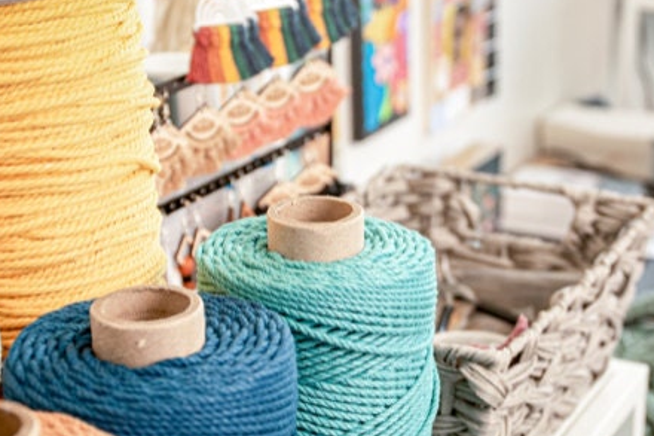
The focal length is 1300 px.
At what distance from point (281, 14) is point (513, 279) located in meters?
0.34

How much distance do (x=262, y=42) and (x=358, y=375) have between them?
0.48 m

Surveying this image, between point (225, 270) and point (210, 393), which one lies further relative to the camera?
point (225, 270)

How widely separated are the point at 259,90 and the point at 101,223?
44cm

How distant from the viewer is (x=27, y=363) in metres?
0.62

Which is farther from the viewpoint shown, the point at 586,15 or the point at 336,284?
the point at 586,15

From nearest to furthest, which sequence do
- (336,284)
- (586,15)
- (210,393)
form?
(210,393), (336,284), (586,15)

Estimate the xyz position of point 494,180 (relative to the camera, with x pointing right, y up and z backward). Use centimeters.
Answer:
(16, 4, -123)

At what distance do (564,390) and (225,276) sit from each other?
1.36 feet

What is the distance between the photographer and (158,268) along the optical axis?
31.4 inches

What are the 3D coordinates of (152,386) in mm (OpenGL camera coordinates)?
(-80, -77, -595)

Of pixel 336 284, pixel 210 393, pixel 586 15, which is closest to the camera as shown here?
pixel 210 393

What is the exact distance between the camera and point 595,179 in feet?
6.65

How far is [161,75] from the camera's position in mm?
1088

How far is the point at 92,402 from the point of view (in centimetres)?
60

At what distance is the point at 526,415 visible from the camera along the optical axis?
96cm

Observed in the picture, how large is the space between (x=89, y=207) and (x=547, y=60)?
1.54 meters

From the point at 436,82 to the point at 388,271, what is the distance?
1.02 metres

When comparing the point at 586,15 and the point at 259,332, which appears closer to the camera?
the point at 259,332

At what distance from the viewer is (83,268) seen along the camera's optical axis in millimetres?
740

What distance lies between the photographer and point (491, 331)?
123cm

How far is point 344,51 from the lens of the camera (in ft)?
4.88

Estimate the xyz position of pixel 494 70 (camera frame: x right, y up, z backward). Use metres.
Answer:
(0.25, 0.22, -1.91)
